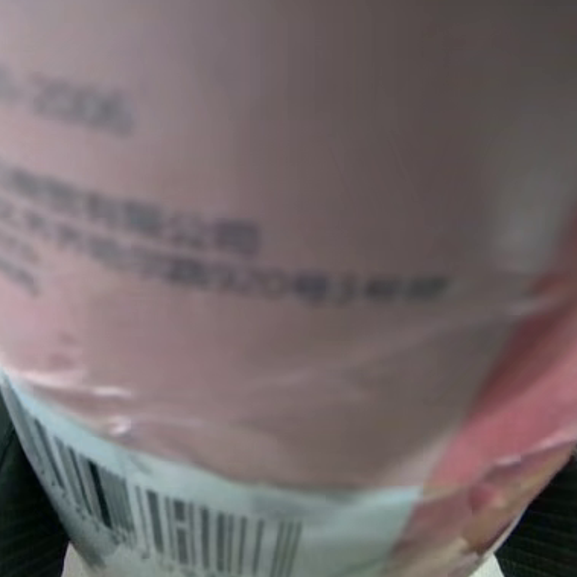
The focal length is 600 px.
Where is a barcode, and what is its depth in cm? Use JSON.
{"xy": [186, 545], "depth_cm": 5.6}
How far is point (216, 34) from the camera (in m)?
0.038
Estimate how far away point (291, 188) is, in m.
0.042
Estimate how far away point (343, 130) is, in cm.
4.0
